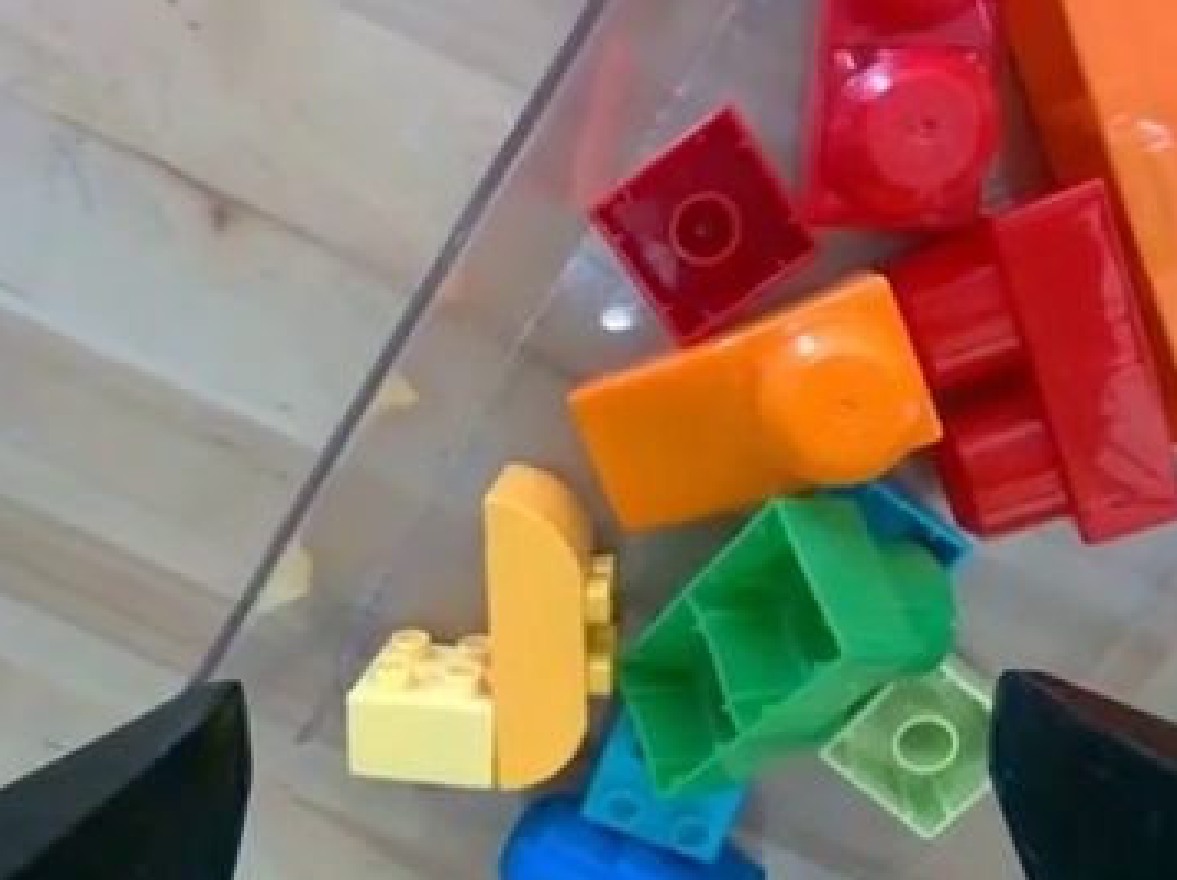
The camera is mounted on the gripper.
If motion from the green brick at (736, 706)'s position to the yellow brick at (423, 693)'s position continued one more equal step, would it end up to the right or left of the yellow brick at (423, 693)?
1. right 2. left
2

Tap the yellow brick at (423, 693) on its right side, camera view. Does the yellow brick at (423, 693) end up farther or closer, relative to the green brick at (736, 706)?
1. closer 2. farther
2

